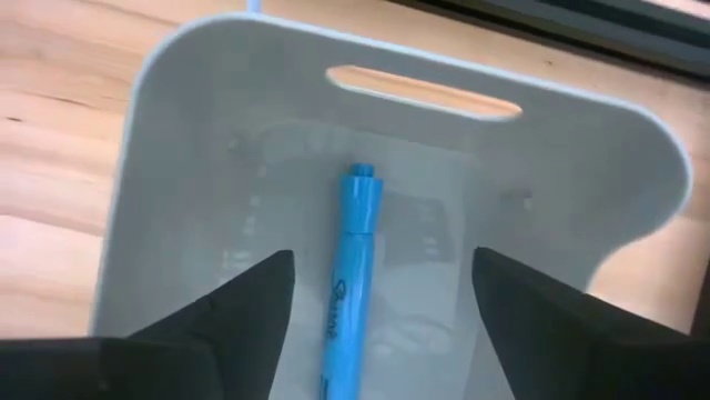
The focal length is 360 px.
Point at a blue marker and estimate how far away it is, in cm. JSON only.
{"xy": [354, 267], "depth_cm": 14.6}
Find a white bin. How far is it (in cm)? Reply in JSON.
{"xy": [222, 67], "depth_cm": 9.0}
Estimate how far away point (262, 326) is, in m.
0.075
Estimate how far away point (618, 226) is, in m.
0.106
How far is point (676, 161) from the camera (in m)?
0.090
